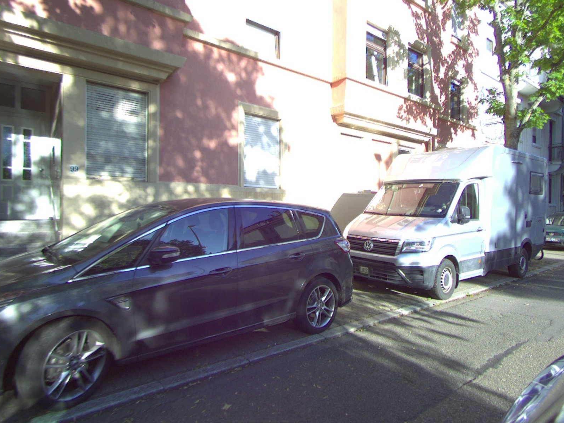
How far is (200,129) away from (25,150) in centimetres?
374

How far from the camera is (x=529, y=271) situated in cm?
911

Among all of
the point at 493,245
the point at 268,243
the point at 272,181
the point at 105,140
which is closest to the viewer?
the point at 268,243

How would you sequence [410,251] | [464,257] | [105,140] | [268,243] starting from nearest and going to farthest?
1. [268,243]
2. [410,251]
3. [105,140]
4. [464,257]

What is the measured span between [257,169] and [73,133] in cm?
411

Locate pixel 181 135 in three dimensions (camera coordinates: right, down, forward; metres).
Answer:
(-2.14, -1.54, 7.28)

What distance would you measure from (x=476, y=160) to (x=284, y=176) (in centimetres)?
425

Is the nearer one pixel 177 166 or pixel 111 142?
pixel 111 142

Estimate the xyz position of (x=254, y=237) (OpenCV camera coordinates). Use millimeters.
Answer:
(-309, 271, 3812)

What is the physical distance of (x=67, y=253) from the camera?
3.18 metres

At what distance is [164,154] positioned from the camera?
23.1 feet

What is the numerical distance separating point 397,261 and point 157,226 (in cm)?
424

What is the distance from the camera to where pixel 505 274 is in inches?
336

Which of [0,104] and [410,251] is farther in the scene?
[0,104]

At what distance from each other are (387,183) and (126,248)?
6336mm

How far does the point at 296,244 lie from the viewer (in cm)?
422

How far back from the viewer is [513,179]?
308 inches

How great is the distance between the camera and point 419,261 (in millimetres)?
5944

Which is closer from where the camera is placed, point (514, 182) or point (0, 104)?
point (0, 104)

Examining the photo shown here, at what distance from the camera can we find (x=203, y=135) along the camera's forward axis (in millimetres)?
7621

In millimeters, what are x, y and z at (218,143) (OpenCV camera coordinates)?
(-1460, -1469, 7825)

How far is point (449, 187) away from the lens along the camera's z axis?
7.90 meters

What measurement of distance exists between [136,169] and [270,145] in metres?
3.47
